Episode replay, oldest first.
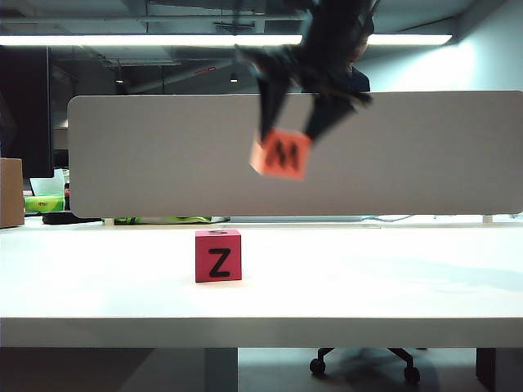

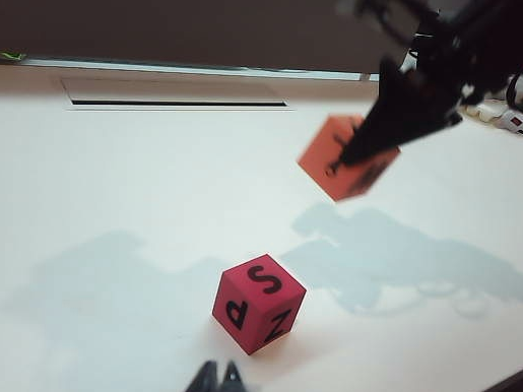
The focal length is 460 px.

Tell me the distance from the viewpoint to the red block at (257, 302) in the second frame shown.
0.351 m
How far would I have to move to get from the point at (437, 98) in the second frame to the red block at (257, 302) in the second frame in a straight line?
0.192 m
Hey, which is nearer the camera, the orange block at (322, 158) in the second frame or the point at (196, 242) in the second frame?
The orange block at (322, 158) in the second frame
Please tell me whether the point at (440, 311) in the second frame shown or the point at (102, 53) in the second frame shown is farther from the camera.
The point at (102, 53) in the second frame shown
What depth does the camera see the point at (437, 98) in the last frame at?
0.292 m
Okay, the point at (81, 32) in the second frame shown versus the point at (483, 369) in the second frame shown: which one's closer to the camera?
The point at (483, 369) in the second frame shown
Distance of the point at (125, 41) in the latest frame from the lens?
0.763 m
